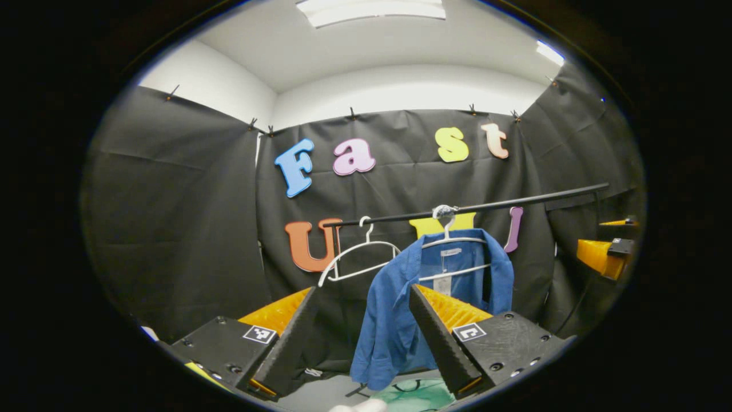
(1) is the camera less than 60 cm away from point [232, 112]
Solution: No
(2) is the camera less than 50 cm away from point [438, 117]
Solution: No
(3) is the camera less than 40 cm away from point [293, 201]
Solution: No
(4) is the camera less than 60 cm away from point [400, 324]
Solution: Yes
(5) is the camera less than 70 cm away from point [488, 270]
Solution: Yes
(6) is the camera less than 160 cm away from point [462, 193]
Solution: Yes
(7) Say the depth of point [243, 298].
Solution: 63.2 cm
